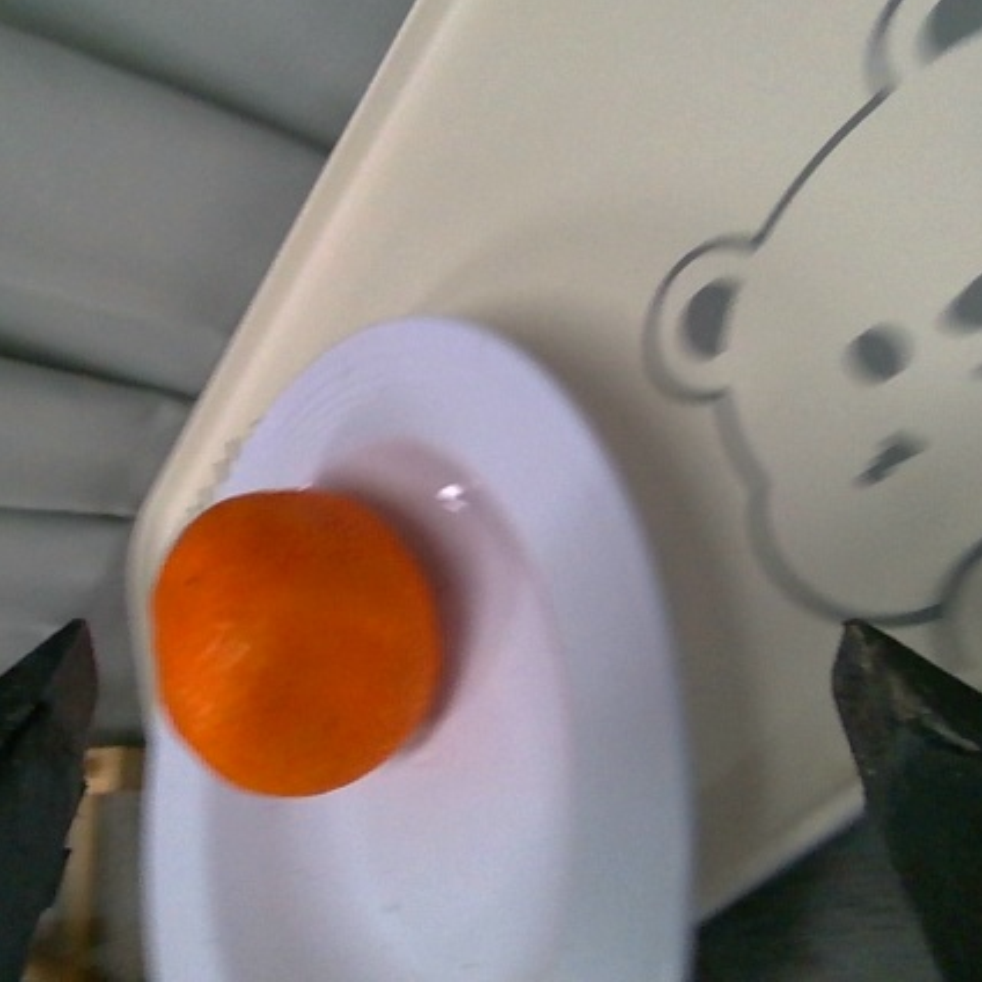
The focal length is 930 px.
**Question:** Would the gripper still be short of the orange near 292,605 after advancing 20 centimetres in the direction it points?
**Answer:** Nope.

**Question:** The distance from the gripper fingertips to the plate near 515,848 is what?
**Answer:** 130 millimetres.

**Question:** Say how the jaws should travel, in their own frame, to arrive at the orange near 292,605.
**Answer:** 25 millimetres left, then 63 millimetres down, then 80 millimetres forward.

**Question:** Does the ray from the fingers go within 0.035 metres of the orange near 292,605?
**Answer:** Nope.

